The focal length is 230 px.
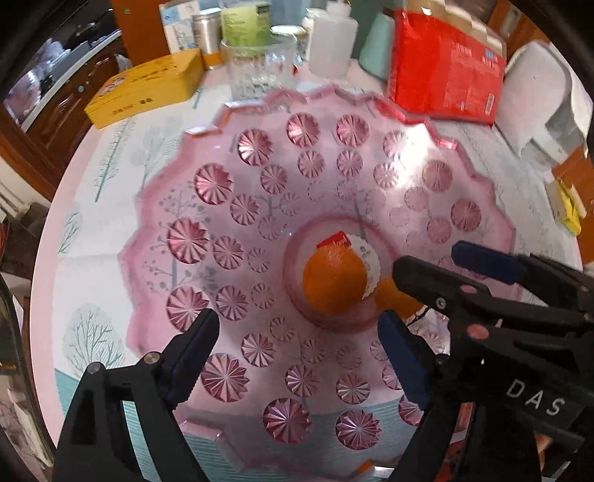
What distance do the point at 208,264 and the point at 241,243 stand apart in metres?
0.03

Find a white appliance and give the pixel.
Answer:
[538, 104]

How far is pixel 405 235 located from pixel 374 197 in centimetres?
4.3

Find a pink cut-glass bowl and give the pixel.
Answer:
(222, 192)

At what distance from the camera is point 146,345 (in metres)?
0.09

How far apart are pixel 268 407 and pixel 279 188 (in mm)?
153

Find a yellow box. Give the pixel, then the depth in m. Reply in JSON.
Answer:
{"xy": [144, 87], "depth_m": 0.194}

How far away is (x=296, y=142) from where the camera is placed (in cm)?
17.1

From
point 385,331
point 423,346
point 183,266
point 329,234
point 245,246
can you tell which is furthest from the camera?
point 329,234

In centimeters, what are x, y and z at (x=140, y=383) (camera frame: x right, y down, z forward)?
(-5.4, 4.6, 5.6)

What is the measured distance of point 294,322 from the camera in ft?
0.52

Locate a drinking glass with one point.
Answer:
[260, 64]

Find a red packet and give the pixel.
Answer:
(446,70)

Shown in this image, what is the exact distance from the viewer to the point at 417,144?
0.539ft

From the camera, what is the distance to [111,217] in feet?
0.58

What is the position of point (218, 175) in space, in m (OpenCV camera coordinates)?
(-0.053, -0.053, 0.146)

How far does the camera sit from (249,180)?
0.16 meters

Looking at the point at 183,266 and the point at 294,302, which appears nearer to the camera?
the point at 183,266

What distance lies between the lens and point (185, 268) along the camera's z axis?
0.410 feet

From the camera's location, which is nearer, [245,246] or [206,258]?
[206,258]

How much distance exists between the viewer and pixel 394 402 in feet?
0.37

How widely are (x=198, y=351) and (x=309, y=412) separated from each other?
0.07 metres
